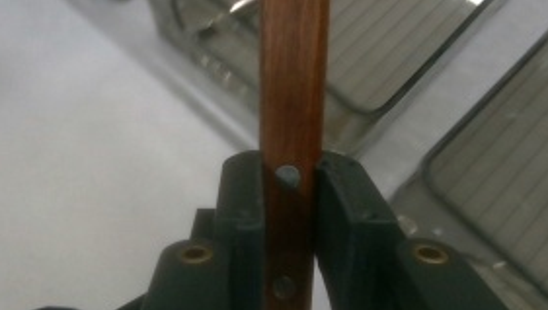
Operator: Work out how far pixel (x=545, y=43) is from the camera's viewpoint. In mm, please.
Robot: Around 274 millimetres.
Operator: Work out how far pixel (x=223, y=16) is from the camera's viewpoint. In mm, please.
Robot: Around 184 millimetres.
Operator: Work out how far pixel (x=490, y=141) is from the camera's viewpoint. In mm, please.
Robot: Around 246 millimetres.
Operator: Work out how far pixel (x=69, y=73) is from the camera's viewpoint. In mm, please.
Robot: Around 253 millimetres.
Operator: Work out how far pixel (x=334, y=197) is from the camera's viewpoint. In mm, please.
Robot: Around 82 millimetres.
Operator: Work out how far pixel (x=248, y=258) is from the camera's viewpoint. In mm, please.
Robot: Around 72 millimetres.
